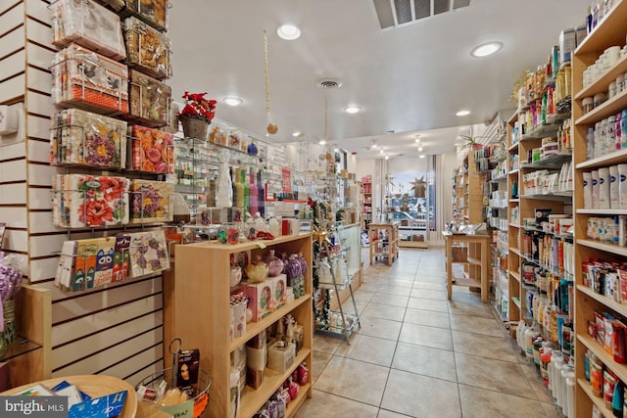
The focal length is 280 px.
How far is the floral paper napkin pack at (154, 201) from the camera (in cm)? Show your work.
Edge pixels: (151, 180), (151, 223)
Actual size ≈ 19.8 cm
Size in the image = 223 − 180 = 43 px
Distance = focal length × actual size / size in the image = 280 × 19.8 / 43 = 128.9 cm
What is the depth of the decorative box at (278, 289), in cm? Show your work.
Edge pixels: (277, 276), (279, 307)
Actual size ≈ 19.9 cm
Size in the image = √((279 − 277)² + (307 − 276)²) = 31 px
Distance = focal length × actual size / size in the image = 280 × 19.9 / 31 = 179.7 cm
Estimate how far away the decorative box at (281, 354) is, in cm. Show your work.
Edge pixels: (281, 340), (281, 372)
Actual size ≈ 20.9 cm
Size in the image = 372 − 340 = 32 px
Distance = focal length × actual size / size in the image = 280 × 20.9 / 32 = 182.9 cm
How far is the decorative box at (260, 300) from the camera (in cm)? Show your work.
Edge pixels: (250, 283), (258, 321)
Actual size ≈ 21.8 cm
Size in the image = √((258 − 250)² + (321 − 283)²) = 39 px
Distance = focal length × actual size / size in the image = 280 × 21.8 / 39 = 156.5 cm
